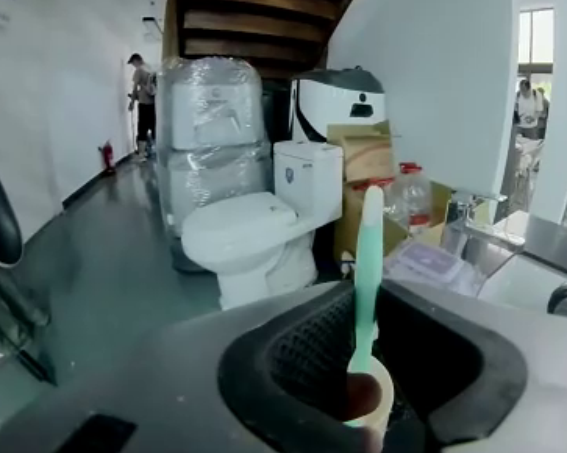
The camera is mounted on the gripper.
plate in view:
no
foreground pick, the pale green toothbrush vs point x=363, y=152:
the pale green toothbrush
